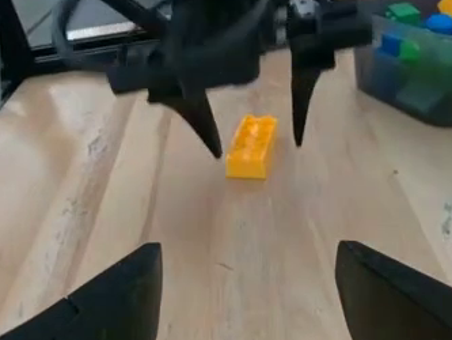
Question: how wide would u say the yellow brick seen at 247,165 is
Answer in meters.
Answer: 0.032 m

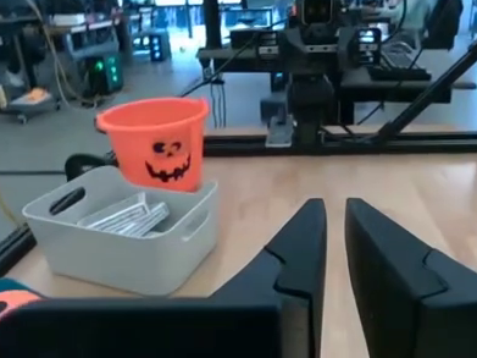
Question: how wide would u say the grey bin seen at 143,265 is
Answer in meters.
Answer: 0.215 m

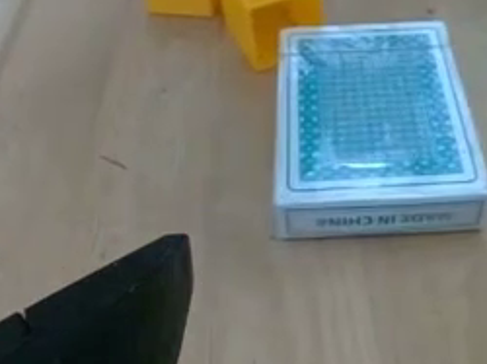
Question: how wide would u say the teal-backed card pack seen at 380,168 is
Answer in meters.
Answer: 0.064 m

